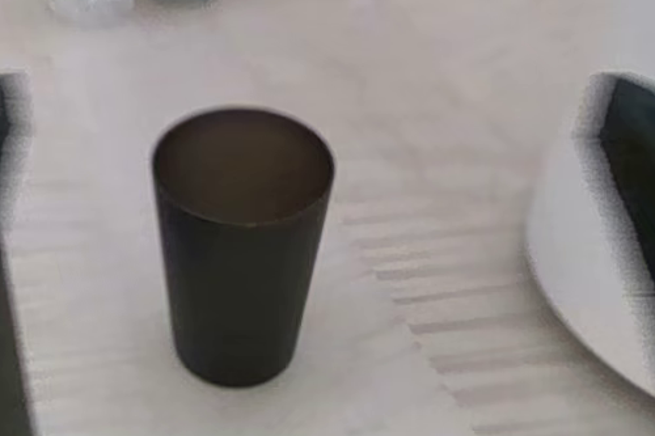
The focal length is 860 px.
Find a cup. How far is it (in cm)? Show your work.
Pixel: (243, 164)
Opposite edges: (197, 375), (256, 109)
Size in the image = sqrt((256 - 197)^2 + (375 - 109)^2) = 272 px
Real size: about 12.5 cm
Distance from the camera = focal length * real size / size in the image = 860 * 12.5 / 272 = 39.5 cm
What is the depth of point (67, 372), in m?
0.40
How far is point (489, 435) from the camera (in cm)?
38.1
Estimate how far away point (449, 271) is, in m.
0.46
